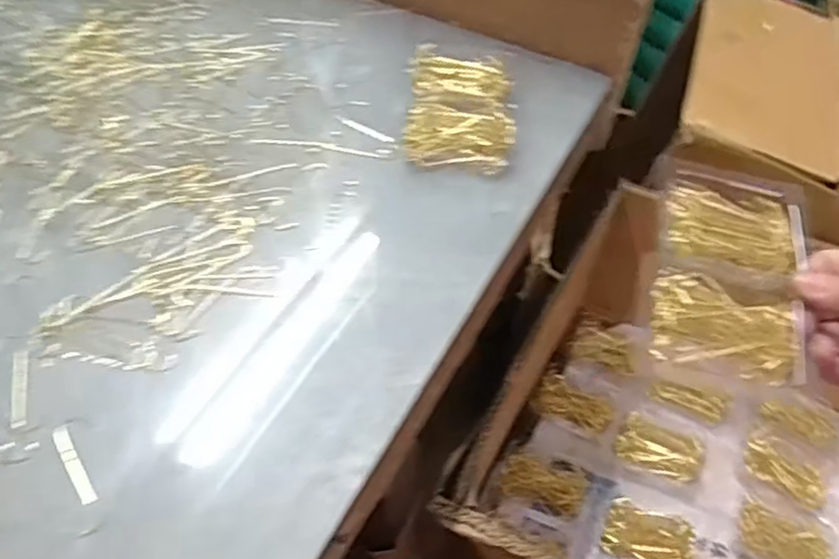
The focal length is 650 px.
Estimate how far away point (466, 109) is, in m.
0.452
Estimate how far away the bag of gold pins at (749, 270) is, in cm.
35.5
